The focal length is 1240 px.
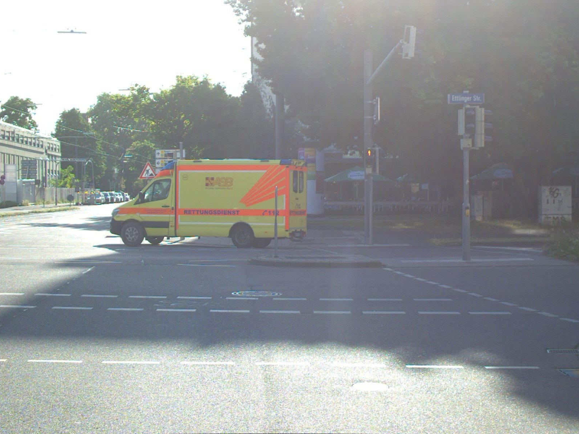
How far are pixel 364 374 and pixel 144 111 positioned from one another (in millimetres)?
68694

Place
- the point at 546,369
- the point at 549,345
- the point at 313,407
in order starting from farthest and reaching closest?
1. the point at 549,345
2. the point at 546,369
3. the point at 313,407

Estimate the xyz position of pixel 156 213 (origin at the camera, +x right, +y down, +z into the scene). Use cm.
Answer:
(-417, -11, 3894)

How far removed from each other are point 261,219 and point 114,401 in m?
28.5

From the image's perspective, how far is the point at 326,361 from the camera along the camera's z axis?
38.6 ft

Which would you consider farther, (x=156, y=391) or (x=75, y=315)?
(x=75, y=315)

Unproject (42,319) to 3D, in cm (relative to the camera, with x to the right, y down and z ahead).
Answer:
(-302, 124, 1508)

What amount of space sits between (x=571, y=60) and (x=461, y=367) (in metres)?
31.4

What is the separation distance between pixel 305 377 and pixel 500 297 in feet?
28.0

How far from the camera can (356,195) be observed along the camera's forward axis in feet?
254

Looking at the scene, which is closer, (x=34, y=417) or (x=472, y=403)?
(x=34, y=417)

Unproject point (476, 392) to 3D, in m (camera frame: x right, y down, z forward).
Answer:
(1.52, 1.42, 10.12)

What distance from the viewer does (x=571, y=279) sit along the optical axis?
21744mm

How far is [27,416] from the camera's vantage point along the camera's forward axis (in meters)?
8.70

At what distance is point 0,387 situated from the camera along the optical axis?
993cm

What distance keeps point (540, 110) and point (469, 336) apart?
112 ft

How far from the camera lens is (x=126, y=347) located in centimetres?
1264

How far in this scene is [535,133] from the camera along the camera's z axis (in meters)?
46.2

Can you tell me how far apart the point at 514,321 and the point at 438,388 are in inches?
226

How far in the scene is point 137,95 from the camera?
7846 cm

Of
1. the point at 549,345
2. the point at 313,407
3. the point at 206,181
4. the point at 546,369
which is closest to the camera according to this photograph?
the point at 313,407

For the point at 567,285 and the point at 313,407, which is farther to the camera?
the point at 567,285

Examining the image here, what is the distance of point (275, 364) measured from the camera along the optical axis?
11.4 meters
